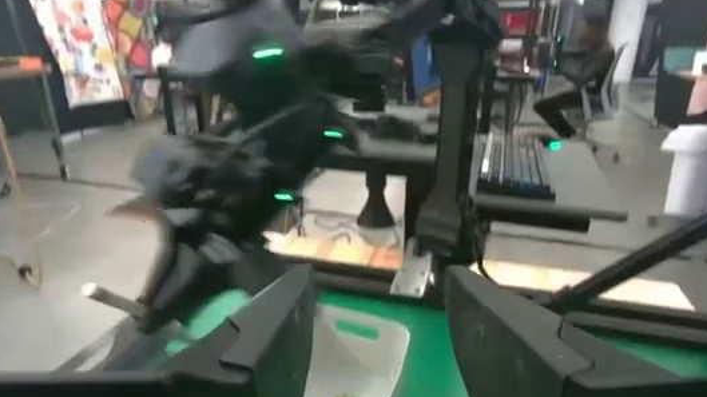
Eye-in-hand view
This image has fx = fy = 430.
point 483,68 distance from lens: 0.53 m
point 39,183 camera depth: 3.72 m
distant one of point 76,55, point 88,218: Point 76,55
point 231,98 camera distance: 0.28 m
